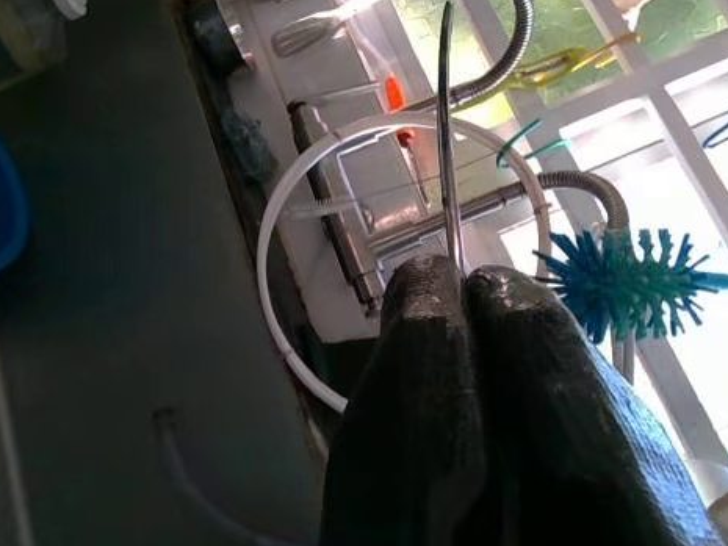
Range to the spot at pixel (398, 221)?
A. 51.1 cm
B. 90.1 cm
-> A. 51.1 cm
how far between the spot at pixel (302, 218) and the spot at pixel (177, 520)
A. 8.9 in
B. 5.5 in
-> A. 8.9 in
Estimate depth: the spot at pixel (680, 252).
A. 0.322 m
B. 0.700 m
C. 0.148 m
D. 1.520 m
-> A. 0.322 m
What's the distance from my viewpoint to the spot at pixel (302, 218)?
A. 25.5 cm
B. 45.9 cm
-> B. 45.9 cm
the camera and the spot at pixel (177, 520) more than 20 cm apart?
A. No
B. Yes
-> B. Yes
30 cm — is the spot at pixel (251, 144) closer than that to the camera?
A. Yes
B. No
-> B. No
